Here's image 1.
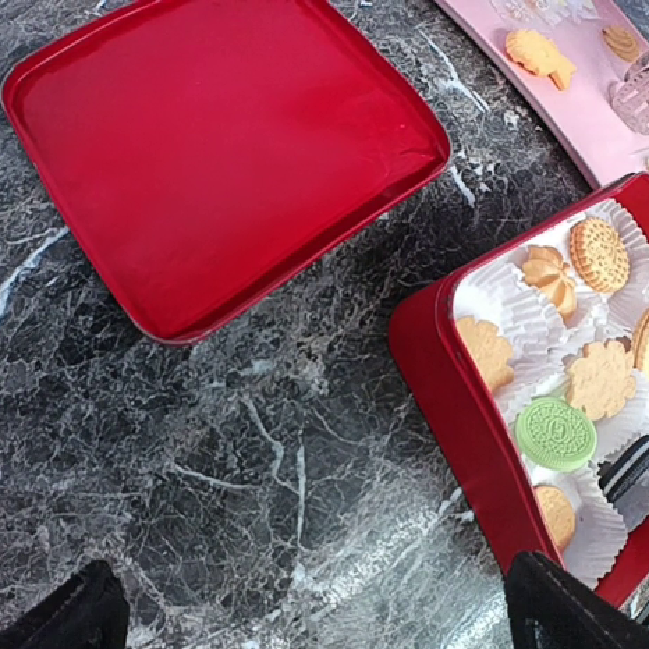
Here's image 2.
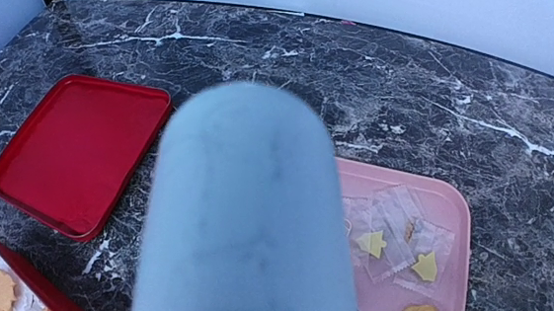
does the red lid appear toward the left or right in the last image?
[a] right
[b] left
b
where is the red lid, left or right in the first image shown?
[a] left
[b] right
a
